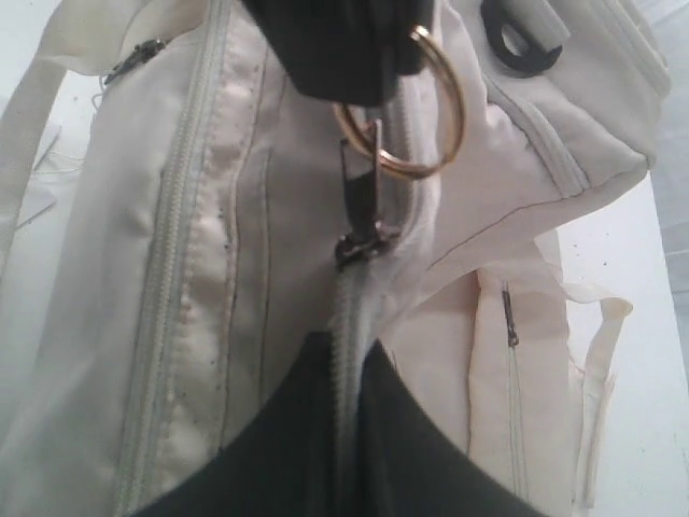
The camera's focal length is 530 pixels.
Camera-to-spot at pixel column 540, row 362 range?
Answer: Roughly 39.7 centimetres.
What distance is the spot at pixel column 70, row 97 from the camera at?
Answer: Roughly 29.6 centimetres.
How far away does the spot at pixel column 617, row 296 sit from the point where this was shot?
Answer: Roughly 51.4 centimetres.
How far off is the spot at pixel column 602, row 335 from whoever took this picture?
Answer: Roughly 48.7 centimetres.
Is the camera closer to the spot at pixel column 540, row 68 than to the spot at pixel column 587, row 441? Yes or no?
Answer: Yes.
